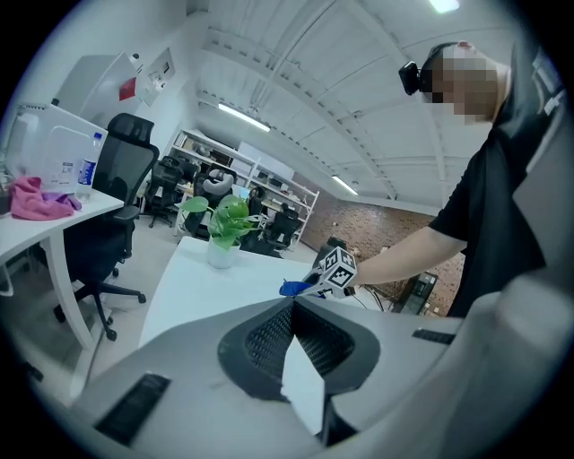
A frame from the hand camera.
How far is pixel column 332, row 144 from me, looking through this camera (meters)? Pixel column 332, row 144 sits about 2.887 meters away.
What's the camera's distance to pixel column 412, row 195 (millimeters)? Maybe 3231 millimeters.
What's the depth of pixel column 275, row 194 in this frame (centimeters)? Roughly 373.7 centimeters.
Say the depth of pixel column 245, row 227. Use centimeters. Estimated at 40.7 centimeters.
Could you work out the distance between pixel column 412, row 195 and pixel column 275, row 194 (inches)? It comes to 163.8 inches.
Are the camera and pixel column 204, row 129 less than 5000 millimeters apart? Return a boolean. True
